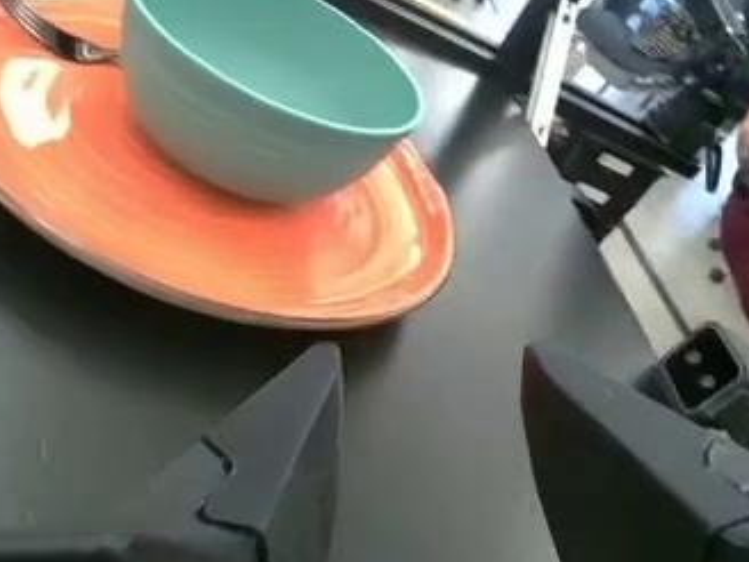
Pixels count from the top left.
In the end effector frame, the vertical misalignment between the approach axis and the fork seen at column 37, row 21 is 4 cm up.
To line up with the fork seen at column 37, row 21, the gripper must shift left.
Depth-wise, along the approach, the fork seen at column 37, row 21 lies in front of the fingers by 28 cm.
